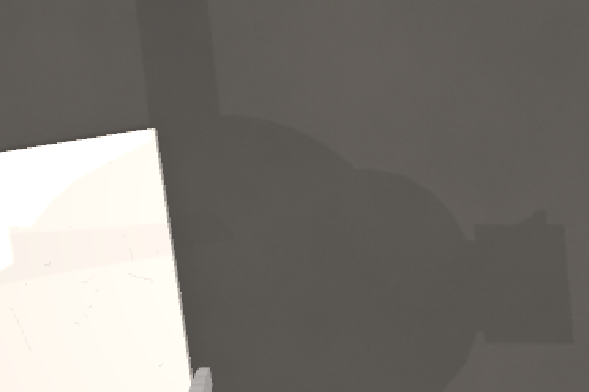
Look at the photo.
Sideways distance, fingertips to the tile? I need it in mm. Use a full sentence. Answer: Centering the tool tip on the tile calls for a sideways translation of 101 mm left.
find the forward offset of the tile from the fingertips along the gripper's pointing direction
I need it in mm. Use a full sentence. Answer: To be level with the tile, the gripper must still advance 40 mm.
